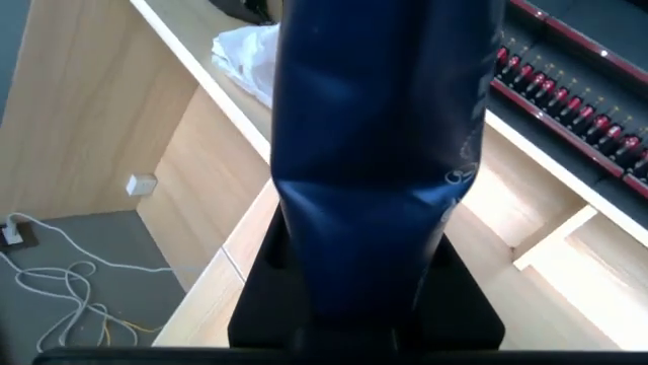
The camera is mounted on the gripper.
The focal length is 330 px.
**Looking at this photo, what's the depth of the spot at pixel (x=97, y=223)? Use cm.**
Around 124 cm.

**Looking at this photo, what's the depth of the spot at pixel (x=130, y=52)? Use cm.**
Around 95 cm.

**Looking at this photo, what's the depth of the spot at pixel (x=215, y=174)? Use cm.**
Around 111 cm.

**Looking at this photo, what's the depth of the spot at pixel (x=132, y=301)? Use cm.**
Around 109 cm.

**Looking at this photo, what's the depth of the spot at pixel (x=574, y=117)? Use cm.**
Around 49 cm.

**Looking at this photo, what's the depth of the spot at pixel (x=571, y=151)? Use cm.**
Around 54 cm.

